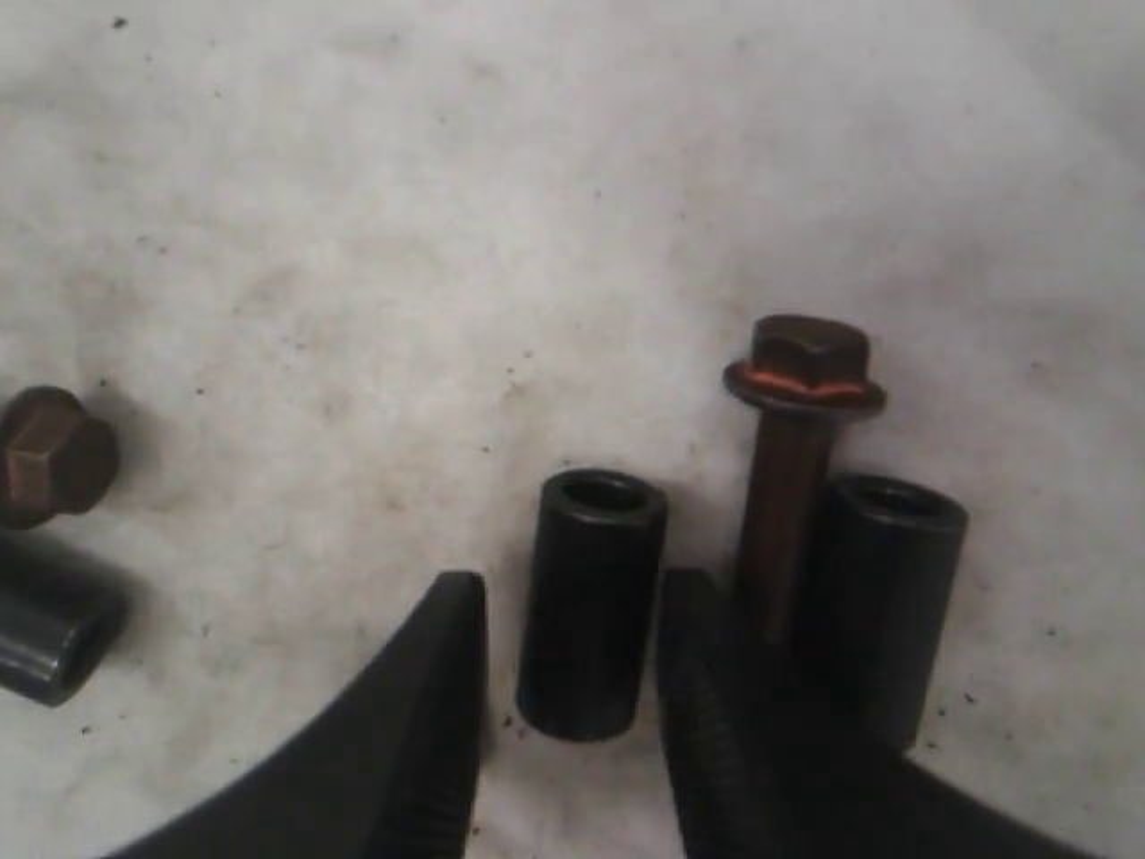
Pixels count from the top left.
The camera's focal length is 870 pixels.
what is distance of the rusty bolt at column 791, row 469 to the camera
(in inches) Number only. 4.5
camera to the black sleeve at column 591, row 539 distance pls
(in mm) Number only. 113
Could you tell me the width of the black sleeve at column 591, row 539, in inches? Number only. 0.7
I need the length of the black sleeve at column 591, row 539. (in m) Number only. 0.037
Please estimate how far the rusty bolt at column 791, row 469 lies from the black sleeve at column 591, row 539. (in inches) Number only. 1.1
